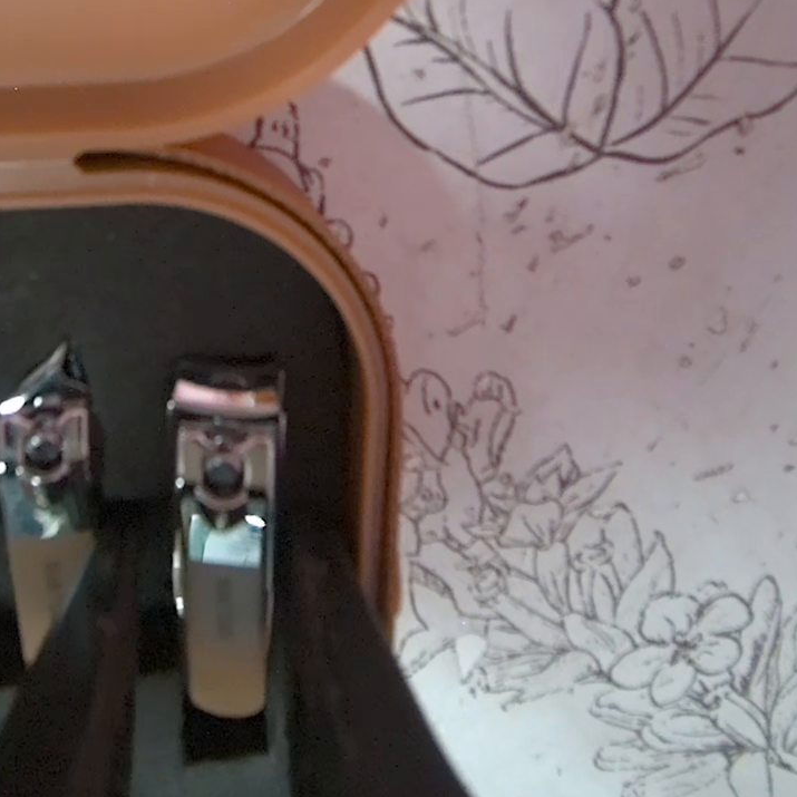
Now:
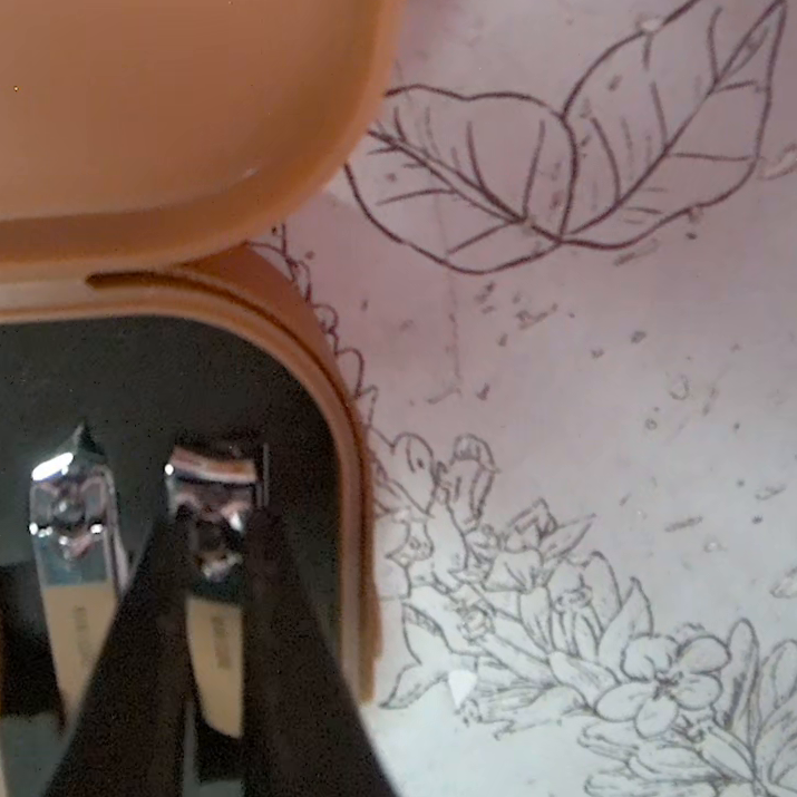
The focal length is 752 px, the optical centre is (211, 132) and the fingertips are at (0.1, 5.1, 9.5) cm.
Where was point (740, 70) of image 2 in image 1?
out of view
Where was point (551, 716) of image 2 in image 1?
[562, 684]
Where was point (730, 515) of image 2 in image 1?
[762, 463]
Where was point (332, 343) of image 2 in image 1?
[345, 265]
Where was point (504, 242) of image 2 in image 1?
[540, 153]
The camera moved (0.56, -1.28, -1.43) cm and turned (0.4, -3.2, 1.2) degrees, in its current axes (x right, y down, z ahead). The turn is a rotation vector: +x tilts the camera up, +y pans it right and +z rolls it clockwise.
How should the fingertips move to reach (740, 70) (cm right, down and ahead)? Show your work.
Match in image 1: out of view, so can't triangulate
Depth by eye ≈ 10.5 cm
Right of the camera = (x − centre x) × depth / focal length = (740 − 211) × 10.5 / 752 = 7.4 cm
Down from the camera = (y − centre y) × depth / focal length = (70 − 132) × 10.5 / 752 = -0.9 cm
Offset = (right, down, depth) − fingertips = (7.4, -0.9, 10.5) − (0.1, 5.1, 9.5) = (7.3, -6.0, 1.0) cm
Is that point where the fingertips would close? no
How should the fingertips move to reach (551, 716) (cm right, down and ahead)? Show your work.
Match in image 1: (562, 684)
Lens distortion: small
With the camera's turn undone = (562, 684) rotated by (-0.4, 3.2, -1.2) degrees = (629, 700)
Parallax in x = 629 − 551 = 78 px
Pixels from centre = 629 − 211 = 418 px
Depth = (focal length × move right − pixels from centre × move ahead) / parallax = (752 × 0.56 − 418 × (-1.43)) / 78 = (421.12 − (-597.74)) / 78 = 1018.86 / 78 = 13.1 cm
Right of the camera ≈ 5.9 cm
Down from the camera ≈ 9.5 cm
Offset = (right, down, depth) − fingertips = (5.9, 9.5, 13.1) − (0.1, 5.1, 9.5) = (5.8, 4.4, 3.6) cm
Is that point where the fingertips would close? no
